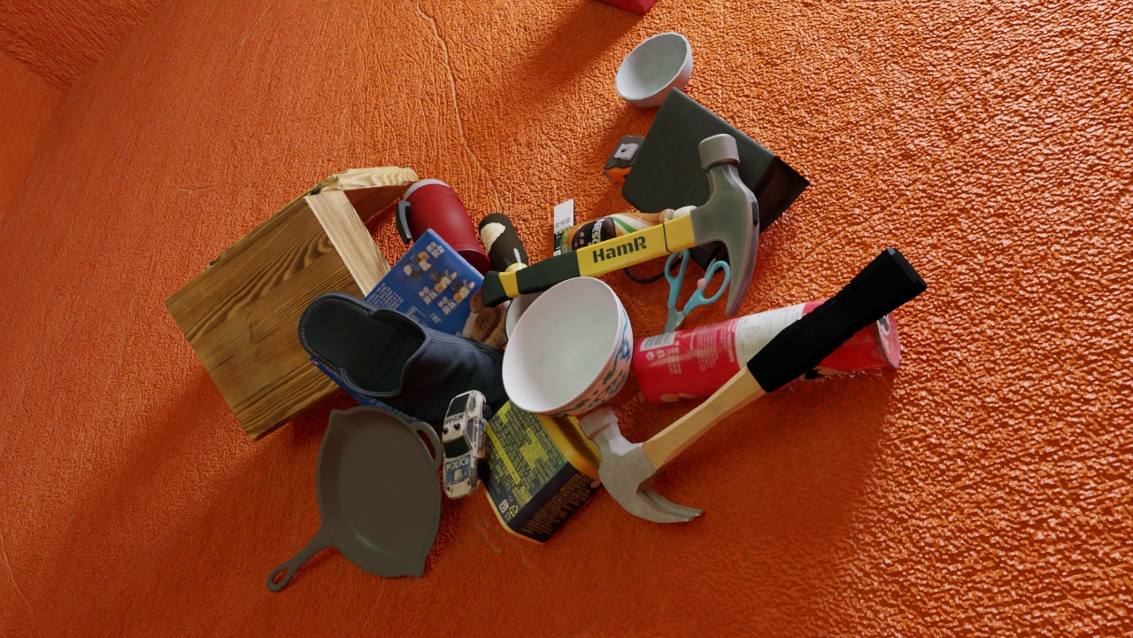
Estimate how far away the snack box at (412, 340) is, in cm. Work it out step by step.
Edge pixels: (324, 372), (482, 276)
Actual size across the view ≈ 21.9 cm
Size in the image = √((482 − 324)² + (372 − 276)²) = 185 px
Focal length ≈ 810 px
Depth = focal length × actual size ÷ size in the image = 810 × 21.9 ÷ 185 = 95.9 cm
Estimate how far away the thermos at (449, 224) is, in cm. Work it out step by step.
Edge pixels: (395, 221), (489, 258)
Actual size across the view ≈ 13.4 cm
Size in the image = √((489 − 395)² + (258 − 221)²) = 101 px
Depth = focal length × actual size ÷ size in the image = 810 × 13.4 ÷ 101 = 107.5 cm
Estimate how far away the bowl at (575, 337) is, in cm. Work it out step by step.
Edge pixels: (572, 278), (572, 416)
Actual size across the view ≈ 13.6 cm
Size in the image = 416 − 278 = 138 px
Depth = focal length × actual size ÷ size in the image = 810 × 13.6 ÷ 138 = 79.8 cm
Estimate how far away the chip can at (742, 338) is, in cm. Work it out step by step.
Edge pixels: (632, 370), (896, 328)
Actual size across the view ≈ 24.5 cm
Size in the image = √((896 − 632)² + (370 − 328)²) = 267 px
Depth = focal length × actual size ÷ size in the image = 810 × 24.5 ÷ 267 = 74.3 cm
